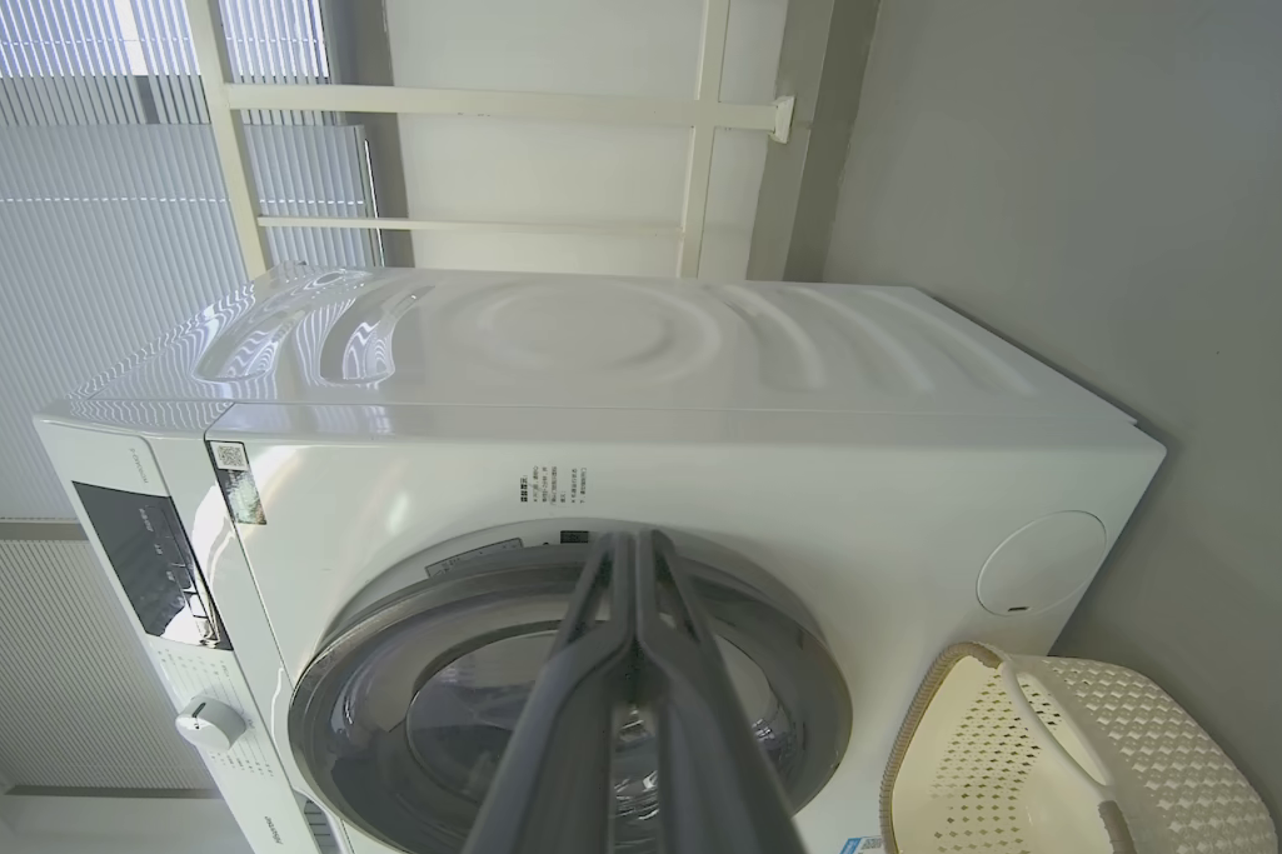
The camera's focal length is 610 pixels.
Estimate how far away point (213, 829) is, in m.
1.94
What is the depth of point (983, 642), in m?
0.51
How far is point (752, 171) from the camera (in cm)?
113.2
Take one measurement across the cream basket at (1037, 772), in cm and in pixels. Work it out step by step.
Real span ≈ 26.6 cm
Endpoints: (887, 772), (1240, 772)
Apparent span = 1240 - 887 = 353 px
